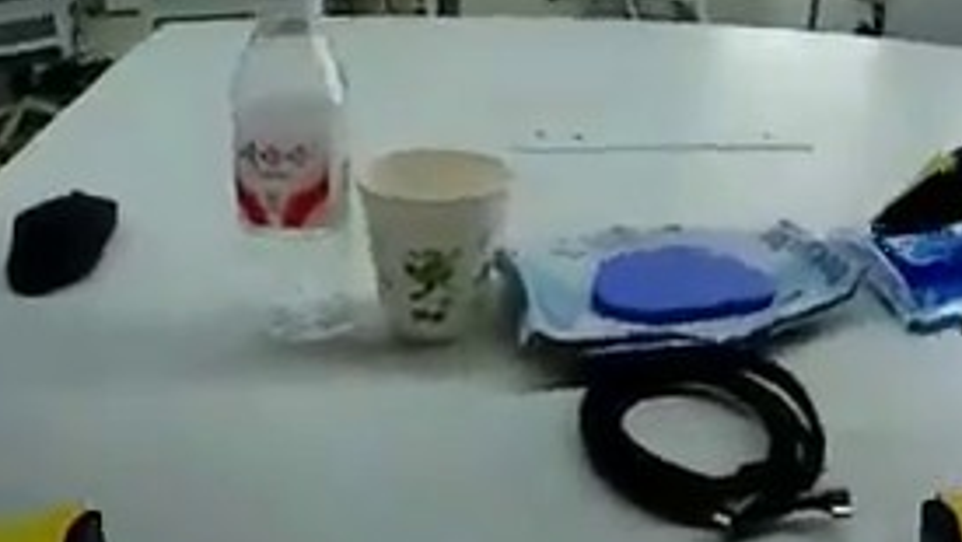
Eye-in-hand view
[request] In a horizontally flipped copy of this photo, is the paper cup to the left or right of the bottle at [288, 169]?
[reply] left
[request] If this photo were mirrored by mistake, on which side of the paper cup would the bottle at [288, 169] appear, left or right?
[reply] right
